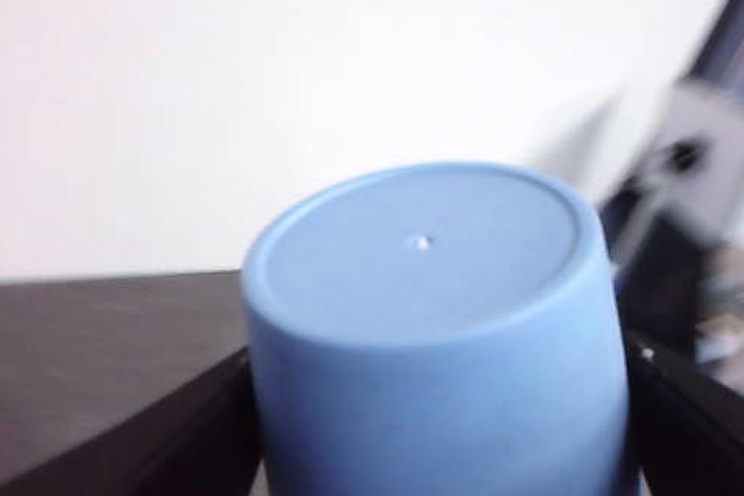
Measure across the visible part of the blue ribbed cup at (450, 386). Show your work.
Physical span ≈ 5.5 cm
Edges: (260, 414), (624, 362)
Span in the image = √((624 − 260)² + (414 − 362)²) = 368 px
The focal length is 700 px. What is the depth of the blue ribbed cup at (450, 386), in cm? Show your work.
Depth = focal length × physical span ÷ span in the image = 700 × 5.5 ÷ 368 = 10.5 cm
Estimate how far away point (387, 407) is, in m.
0.088
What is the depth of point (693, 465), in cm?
10.2
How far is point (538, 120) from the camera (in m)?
1.071
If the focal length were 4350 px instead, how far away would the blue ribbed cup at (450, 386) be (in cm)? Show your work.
Depth = focal length × physical span ÷ span in the image = 4350 × 5.5 ÷ 368 = 65.0 cm
